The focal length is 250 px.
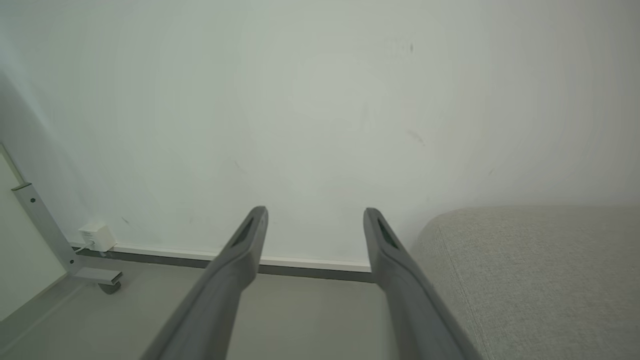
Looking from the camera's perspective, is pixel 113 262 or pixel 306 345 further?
pixel 113 262

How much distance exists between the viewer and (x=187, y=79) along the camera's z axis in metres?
0.532

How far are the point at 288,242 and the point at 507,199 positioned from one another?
54.5cm

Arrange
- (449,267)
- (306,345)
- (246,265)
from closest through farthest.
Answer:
(246,265) < (449,267) < (306,345)

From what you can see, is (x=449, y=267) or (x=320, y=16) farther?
(x=320, y=16)

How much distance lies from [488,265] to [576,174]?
390 mm

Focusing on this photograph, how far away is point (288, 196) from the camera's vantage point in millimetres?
620

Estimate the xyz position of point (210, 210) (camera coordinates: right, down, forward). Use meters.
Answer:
(-0.301, 0.086, 0.683)

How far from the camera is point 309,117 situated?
52.4 cm

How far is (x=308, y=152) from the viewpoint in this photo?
560 mm

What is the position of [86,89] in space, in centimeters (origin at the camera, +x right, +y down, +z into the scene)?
(-58.3, -22.6, 58.6)

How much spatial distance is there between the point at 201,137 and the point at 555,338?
674 millimetres

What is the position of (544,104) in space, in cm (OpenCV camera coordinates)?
(42.3, -14.1, 43.8)

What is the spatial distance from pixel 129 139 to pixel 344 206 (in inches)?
23.09

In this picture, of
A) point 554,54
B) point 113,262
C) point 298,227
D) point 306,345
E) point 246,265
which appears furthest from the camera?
point 113,262

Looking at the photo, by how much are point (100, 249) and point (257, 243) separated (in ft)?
3.290

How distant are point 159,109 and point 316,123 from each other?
1.257 feet

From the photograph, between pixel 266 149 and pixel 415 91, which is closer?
pixel 415 91

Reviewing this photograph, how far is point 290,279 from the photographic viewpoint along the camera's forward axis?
70.9cm

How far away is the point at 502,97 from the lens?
0.445 m

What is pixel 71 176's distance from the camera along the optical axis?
0.723 m

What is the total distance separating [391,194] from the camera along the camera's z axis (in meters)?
0.571

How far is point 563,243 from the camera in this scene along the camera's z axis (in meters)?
0.294
